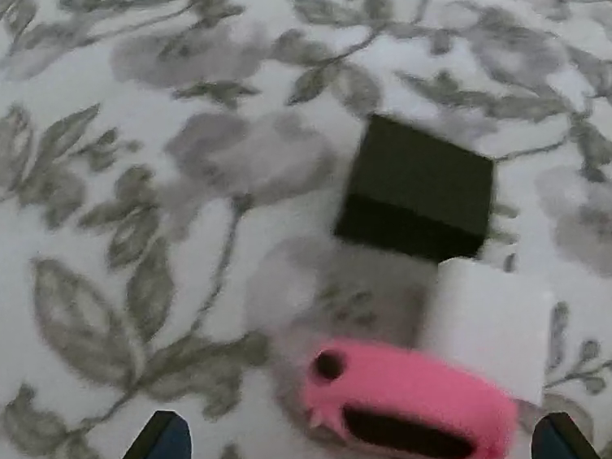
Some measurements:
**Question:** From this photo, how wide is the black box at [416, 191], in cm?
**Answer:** Just about 5.0 cm.

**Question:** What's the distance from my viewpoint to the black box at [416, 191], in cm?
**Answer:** Depth: 16.4 cm.

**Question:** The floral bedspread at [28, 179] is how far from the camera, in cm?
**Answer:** The camera is 17.0 cm from the floral bedspread at [28, 179].

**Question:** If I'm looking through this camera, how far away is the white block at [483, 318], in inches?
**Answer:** 5.9 in from the camera.

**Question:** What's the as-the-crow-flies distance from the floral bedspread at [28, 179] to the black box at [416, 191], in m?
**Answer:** That's roughly 0.156 m.

